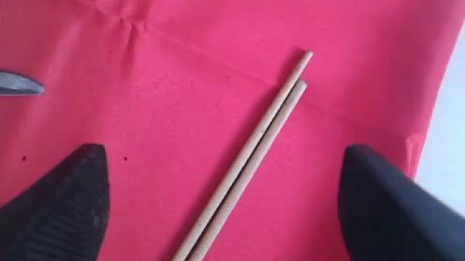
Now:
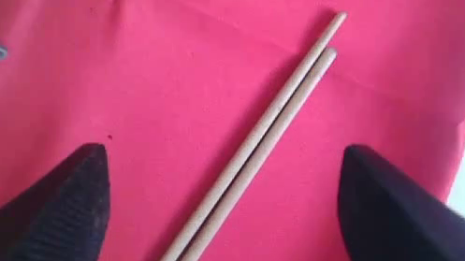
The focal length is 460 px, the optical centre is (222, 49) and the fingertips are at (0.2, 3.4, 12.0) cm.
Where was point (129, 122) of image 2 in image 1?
[141, 145]
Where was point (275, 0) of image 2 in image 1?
[257, 42]
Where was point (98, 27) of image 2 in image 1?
[116, 67]
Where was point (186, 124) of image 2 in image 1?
[187, 147]
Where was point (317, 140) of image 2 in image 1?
[295, 158]
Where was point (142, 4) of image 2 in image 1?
[151, 47]
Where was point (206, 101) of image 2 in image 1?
[203, 127]
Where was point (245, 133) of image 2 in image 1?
[236, 153]
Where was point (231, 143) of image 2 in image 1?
[224, 162]
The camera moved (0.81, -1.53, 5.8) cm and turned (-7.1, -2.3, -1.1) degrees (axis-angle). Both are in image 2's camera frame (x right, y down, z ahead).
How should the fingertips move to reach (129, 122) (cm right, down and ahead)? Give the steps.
Same point in image 1: (141, 145)
Lens distortion: small
With the camera's turn undone = (141, 145) rotated by (7.1, 2.3, 1.1) degrees = (160, 85)
Parallax in y = 85 − 122 = -37 px
Pixels from centre = 85 − 49 = 36 px
Depth = (focal length × move down − pixels from centre × move ahead) / parallax = (460 × (-1.53) − 36 × 5.8) / (-37) = (-703.8 − 208.8) / (-37) = -912.6 / (-37) = 24.7 cm
Right of the camera = (x − centre x) × depth / focal length = (129 − 222) × 24.7 / 460 = -5.0 cm
Down from the camera = (y − centre y) × depth / focal length = (122 − 49) × 24.7 / 460 = 3.9 cm
From the fingertips = (right, down, depth) − fingertips = (-5.0, 3.9, 24.7) − (0.2, 3.4, 12.0) = (-5.2, 0.5, 12.7) cm
If I closed now, would that point be between the fingertips? no
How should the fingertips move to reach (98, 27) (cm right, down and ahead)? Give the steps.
Same point in image 1: (116, 67)
Lens distortion: small
With the camera's turn undone = (116, 67) rotated by (7.1, 2.3, 1.1) degrees = (135, 8)
Parallax in x = 135 − 98 = 37 px
Pixels from centre = 135 − 222 = -87 px
Depth = (focal length × move right − pixels from centre × move ahead) / parallax = (460 × 0.81 − (-87) × 5.8) / 37 = (372.6 − (-504.6)) / 37 = 877.2 / 37 = 23.7 cm
Right of the camera = (x − centre x) × depth / focal length = (98 − 222) × 23.7 / 460 = -6.4 cm
Down from the camera = (y − centre y) × depth / focal length = (27 − 49) × 23.7 / 460 = -1.1 cm
From the fingertips = (right, down, depth) − fingertips = (-6.4, -1.1, 23.7) − (0.2, 3.4, 12.0) = (-6.6, -4.5, 11.7) cm
If I closed now, would that point be between the fingertips? no
